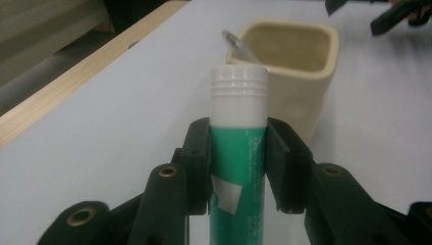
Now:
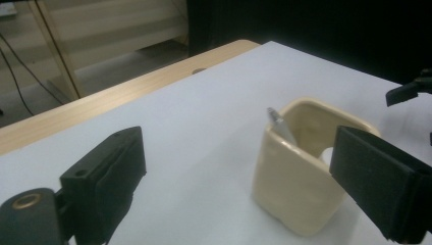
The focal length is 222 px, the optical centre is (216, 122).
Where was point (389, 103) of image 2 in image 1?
[330, 12]
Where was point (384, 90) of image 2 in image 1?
[319, 9]
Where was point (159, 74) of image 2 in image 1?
[91, 60]
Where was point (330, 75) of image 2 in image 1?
[268, 9]
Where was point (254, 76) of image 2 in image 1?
[194, 31]
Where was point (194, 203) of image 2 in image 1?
hidden
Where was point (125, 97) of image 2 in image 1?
[61, 95]
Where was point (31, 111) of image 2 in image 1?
out of view
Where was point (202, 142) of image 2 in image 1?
[165, 110]
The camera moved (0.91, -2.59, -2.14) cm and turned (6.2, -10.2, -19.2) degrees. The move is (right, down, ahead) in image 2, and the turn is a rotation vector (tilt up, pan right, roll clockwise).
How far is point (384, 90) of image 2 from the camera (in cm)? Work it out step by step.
Match in image 1: (319, 9)
Lens distortion: small
With the camera's turn undone = (319, 9) rotated by (-6.2, 10.2, 19.2) degrees = (397, 75)
Disparity in y = 75 − 90 = -15 px
Pixels from centre = 75 − 122 = -47 px
Depth = (focal length × move down − pixels from centre × move ahead) / disparity = (222 × (-2.59) − (-47) × (-2.14)) / (-15) = (-574.98 − 100.58) / (-15) = -675.56 / (-15) = 45.0 cm
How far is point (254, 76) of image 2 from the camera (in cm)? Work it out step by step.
Match in image 1: (194, 31)
Lens distortion: small
With the camera's turn undone = (194, 31) rotated by (-6.2, 10.2, 19.2) degrees = (259, 61)
Disparity in y = 61 − 76 = -15 px
Pixels from centre = 61 − 122 = -61 px
Depth = (focal length × move down − pixels from centre × move ahead) / disparity = (222 × (-2.59) − (-61) × (-2.14)) / (-15) = (-574.98 − 130.54) / (-15) = -705.52 / (-15) = 47.0 cm
